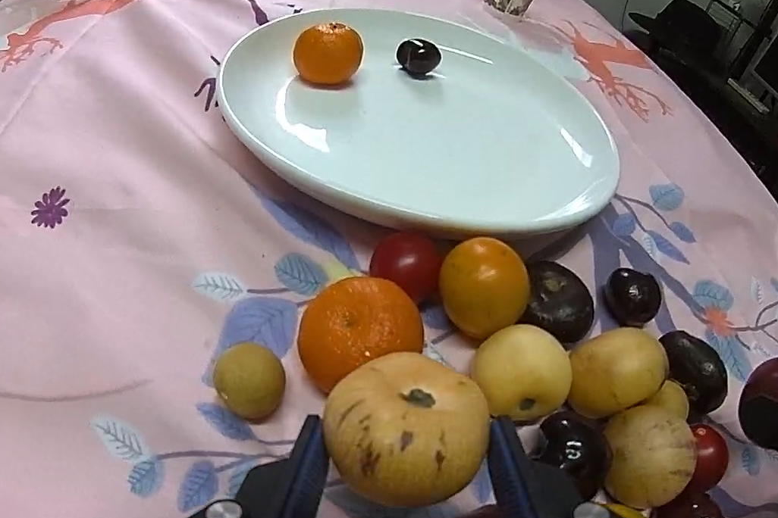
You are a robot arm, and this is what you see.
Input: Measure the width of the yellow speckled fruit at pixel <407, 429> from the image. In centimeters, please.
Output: 4.1 cm
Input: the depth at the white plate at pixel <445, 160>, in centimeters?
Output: 26.5 cm
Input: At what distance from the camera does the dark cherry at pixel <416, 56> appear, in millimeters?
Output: 302 mm
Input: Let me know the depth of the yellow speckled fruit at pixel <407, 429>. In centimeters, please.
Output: 10.3 cm
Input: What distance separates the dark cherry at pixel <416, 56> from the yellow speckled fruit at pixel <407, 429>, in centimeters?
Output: 28.9 cm
